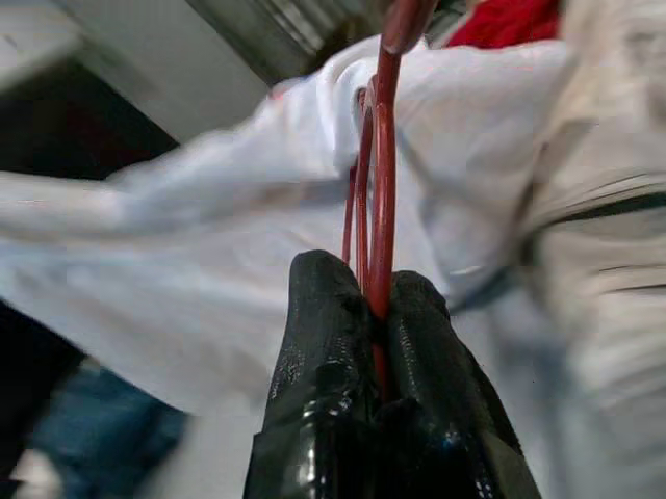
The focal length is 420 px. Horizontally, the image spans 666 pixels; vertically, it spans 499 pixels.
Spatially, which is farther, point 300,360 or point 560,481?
point 560,481

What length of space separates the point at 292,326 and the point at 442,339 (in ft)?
0.080

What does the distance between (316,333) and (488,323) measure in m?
0.186

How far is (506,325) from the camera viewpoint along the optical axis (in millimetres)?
219

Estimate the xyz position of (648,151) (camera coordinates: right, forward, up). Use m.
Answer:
(0.130, 0.173, 0.039)

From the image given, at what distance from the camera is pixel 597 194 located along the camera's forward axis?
172mm

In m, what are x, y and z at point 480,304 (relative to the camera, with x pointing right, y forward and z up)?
(0.084, 0.240, -0.034)

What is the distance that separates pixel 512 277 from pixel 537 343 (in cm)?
4.3

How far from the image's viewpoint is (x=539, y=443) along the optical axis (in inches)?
6.84

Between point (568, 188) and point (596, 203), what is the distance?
0.61 inches

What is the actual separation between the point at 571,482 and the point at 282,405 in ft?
0.499

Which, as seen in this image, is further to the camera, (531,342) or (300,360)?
(531,342)

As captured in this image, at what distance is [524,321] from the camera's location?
21.2 cm

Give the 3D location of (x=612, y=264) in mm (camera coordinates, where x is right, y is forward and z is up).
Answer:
(107, 161, -8)

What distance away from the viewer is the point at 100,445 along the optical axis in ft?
1.398

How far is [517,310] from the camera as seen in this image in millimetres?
219

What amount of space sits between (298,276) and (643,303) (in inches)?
5.06

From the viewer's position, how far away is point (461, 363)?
66 millimetres

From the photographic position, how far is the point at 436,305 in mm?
80

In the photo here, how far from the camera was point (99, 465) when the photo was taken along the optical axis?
1.374 ft
